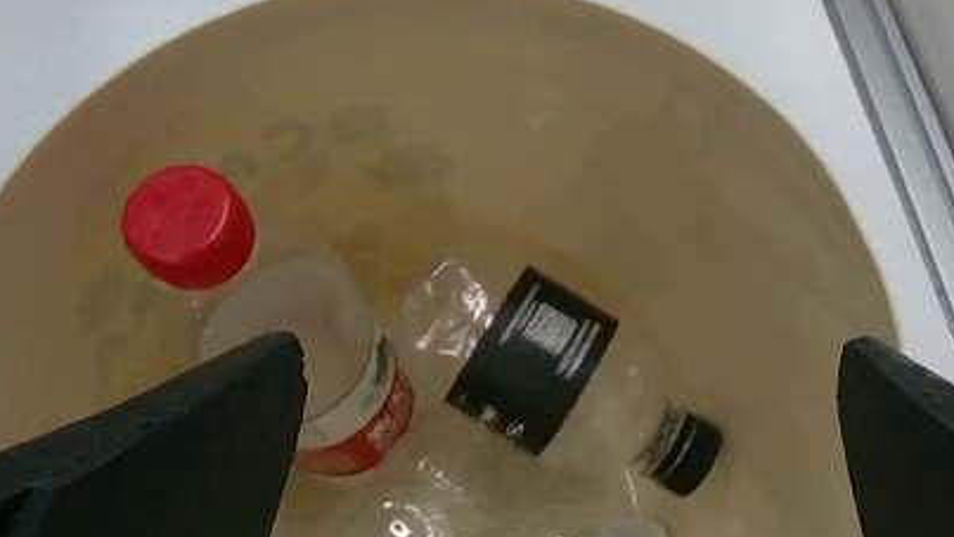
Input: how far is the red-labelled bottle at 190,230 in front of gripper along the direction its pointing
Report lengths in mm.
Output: 72 mm
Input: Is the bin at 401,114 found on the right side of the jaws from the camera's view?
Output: no
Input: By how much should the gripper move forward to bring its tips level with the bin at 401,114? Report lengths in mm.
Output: 147 mm
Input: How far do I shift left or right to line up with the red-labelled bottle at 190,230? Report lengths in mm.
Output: left: 101 mm
